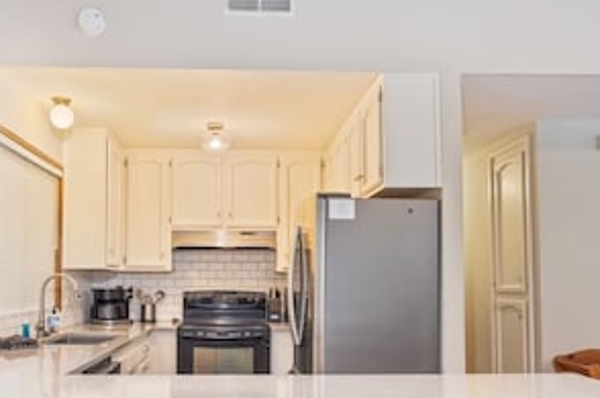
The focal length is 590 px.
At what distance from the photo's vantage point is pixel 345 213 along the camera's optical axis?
2.99 m

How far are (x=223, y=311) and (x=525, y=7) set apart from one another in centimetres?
266

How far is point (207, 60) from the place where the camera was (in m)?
3.08

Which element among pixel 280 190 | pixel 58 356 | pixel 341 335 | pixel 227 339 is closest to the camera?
pixel 58 356

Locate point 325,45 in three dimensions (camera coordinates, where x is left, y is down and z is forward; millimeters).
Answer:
(-118, -785, 3175)

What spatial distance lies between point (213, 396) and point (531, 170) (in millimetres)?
3201

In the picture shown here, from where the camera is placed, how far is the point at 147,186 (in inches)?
177

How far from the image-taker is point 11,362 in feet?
7.38

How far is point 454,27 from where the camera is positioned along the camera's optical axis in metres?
3.26

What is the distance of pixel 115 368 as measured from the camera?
2767 millimetres

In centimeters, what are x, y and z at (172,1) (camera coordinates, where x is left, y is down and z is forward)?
(67, -101, 310)

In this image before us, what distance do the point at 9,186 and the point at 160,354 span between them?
153 centimetres

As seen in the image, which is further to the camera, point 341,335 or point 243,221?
point 243,221

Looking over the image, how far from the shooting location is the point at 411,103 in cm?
312

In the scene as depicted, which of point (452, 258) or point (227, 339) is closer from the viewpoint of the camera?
point (452, 258)

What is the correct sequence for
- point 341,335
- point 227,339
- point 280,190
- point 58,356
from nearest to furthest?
point 58,356 < point 341,335 < point 227,339 < point 280,190

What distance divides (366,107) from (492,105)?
939mm

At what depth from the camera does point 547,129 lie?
4.35 metres

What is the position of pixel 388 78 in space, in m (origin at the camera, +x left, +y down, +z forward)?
(-0.44, -0.60, 3.12)

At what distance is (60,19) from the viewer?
119 inches

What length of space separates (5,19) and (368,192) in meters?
2.09

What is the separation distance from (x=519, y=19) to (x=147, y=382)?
2664mm
